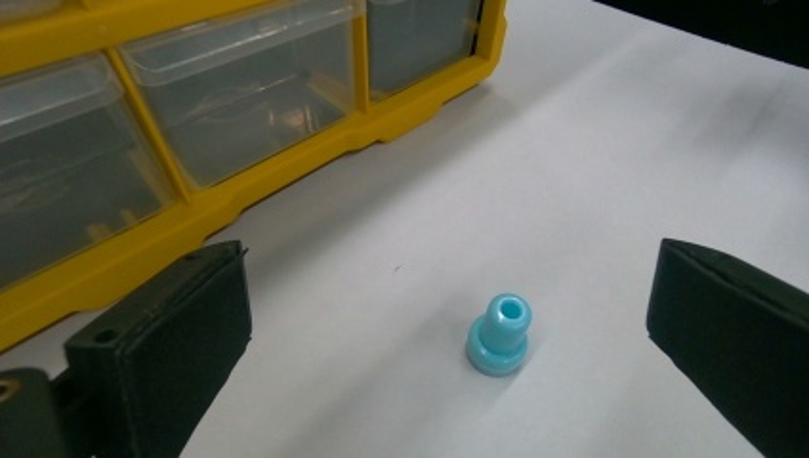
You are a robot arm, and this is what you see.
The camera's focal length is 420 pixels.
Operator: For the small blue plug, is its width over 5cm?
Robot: No.
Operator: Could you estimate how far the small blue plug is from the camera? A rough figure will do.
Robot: 17cm.
